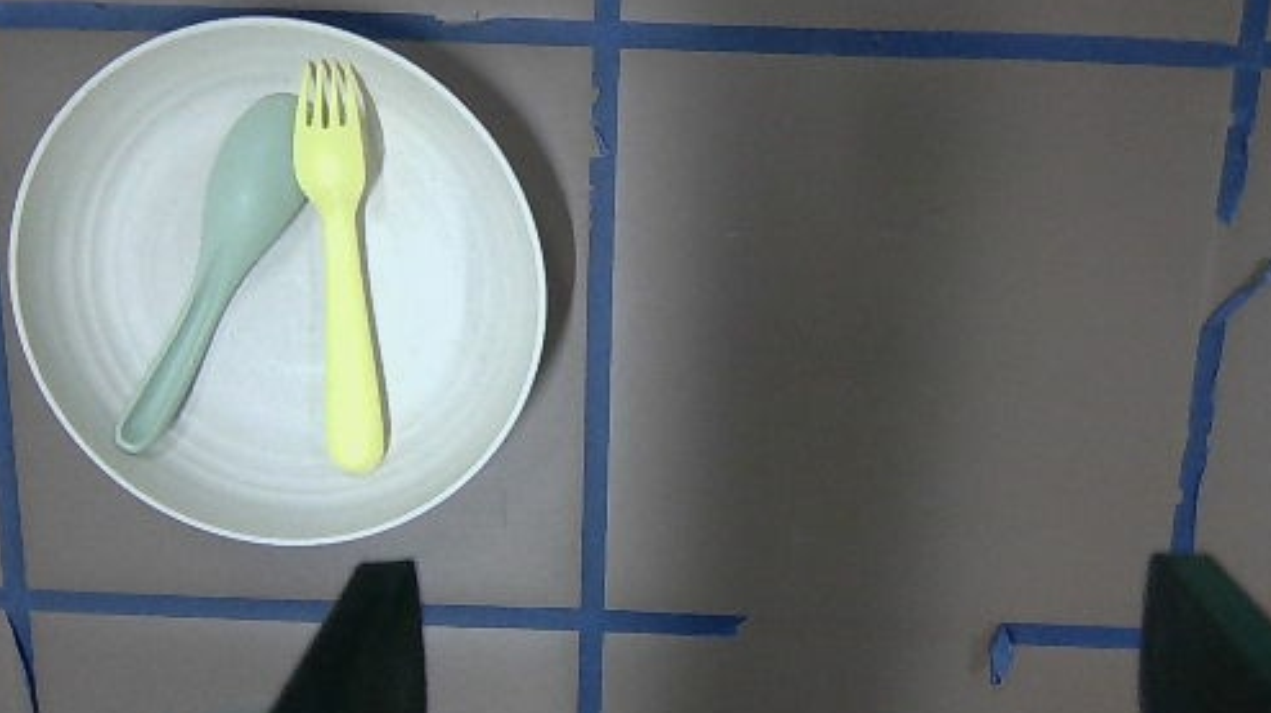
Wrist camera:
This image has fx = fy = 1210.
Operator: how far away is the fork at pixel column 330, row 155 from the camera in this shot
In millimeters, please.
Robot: about 438 millimeters
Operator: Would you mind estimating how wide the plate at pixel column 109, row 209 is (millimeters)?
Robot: about 196 millimeters
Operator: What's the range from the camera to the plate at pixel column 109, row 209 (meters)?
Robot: about 0.458 meters
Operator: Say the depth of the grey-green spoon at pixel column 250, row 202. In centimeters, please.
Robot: about 44.5 centimeters
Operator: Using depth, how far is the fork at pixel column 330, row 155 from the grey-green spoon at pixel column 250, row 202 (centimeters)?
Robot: about 3.6 centimeters
